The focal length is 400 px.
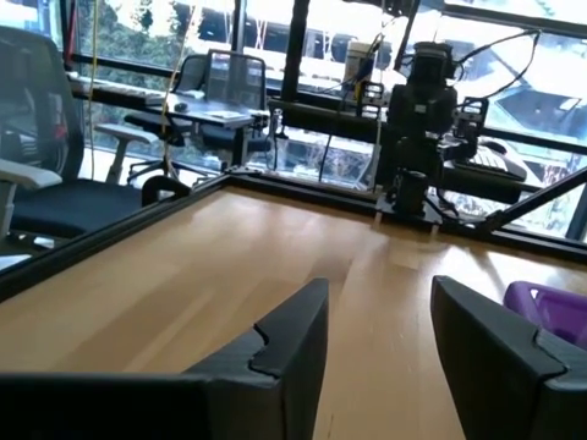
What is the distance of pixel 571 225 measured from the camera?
2771 millimetres

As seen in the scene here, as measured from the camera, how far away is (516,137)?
3218 mm

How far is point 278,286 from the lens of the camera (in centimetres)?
48.0

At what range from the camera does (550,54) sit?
2.976 meters

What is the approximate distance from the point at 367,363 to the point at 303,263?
0.203 metres

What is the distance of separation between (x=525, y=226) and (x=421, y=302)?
1.422ft

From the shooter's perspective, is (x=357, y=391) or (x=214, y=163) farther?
(x=214, y=163)

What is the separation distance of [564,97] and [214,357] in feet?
12.642

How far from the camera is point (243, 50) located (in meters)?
3.386

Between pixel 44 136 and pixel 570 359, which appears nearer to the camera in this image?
pixel 570 359

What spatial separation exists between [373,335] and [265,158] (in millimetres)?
2506

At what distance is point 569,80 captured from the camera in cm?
298.8

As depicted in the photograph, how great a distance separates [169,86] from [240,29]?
75.4 cm

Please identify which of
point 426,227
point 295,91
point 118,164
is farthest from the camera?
point 118,164

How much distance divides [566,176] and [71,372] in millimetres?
760

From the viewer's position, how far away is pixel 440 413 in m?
0.315

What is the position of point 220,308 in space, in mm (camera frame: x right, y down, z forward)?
(-75, 93, 423)

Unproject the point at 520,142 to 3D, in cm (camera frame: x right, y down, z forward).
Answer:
(194.7, -66.8, 322.2)

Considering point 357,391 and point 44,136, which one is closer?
point 357,391

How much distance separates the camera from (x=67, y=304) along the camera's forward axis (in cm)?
39.8

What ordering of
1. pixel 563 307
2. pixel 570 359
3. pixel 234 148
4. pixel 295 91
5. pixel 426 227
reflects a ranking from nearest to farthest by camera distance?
pixel 570 359
pixel 563 307
pixel 426 227
pixel 295 91
pixel 234 148

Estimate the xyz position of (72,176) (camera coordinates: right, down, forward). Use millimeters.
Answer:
(-938, -185, 1782)

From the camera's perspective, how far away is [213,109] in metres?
2.572
